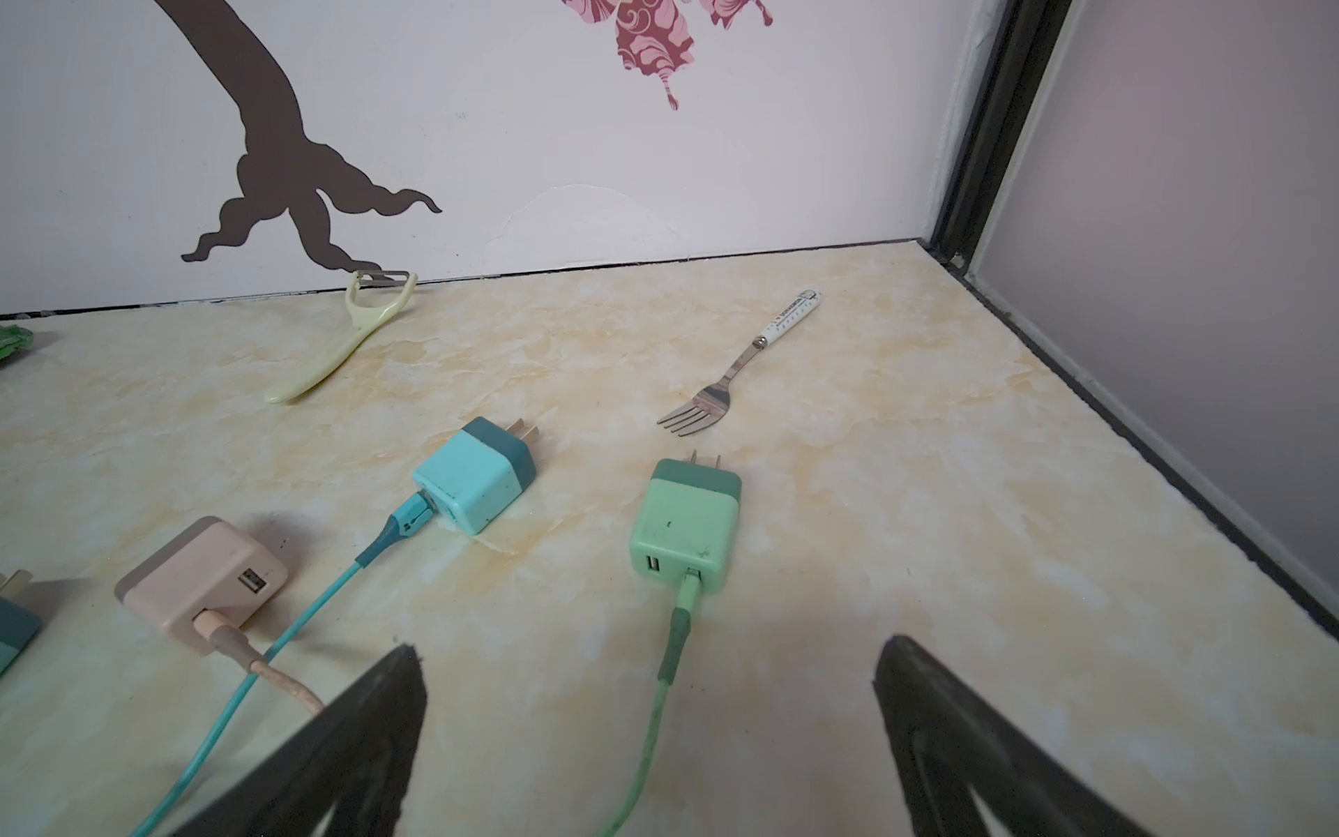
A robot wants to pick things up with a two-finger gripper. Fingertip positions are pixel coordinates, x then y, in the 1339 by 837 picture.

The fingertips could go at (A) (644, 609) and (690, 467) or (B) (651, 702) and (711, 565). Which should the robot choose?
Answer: A

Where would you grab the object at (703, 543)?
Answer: [[609, 562], [750, 601]]

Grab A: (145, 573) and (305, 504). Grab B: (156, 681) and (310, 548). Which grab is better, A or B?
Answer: B

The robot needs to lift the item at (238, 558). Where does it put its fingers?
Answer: [[160, 691], [292, 603]]

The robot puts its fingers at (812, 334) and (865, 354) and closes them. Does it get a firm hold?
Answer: No

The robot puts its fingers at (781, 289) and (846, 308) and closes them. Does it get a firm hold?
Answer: No

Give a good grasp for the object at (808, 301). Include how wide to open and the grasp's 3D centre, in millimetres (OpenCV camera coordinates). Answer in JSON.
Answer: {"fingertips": [[748, 337], [789, 353]], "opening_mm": 32, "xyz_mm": [81, -34, 321]}

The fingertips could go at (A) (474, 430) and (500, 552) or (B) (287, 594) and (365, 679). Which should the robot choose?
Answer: A

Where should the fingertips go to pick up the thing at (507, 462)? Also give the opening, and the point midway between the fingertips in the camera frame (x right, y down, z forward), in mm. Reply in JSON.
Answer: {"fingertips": [[414, 561], [549, 436]], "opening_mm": 88, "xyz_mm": [-83, 45, 241]}

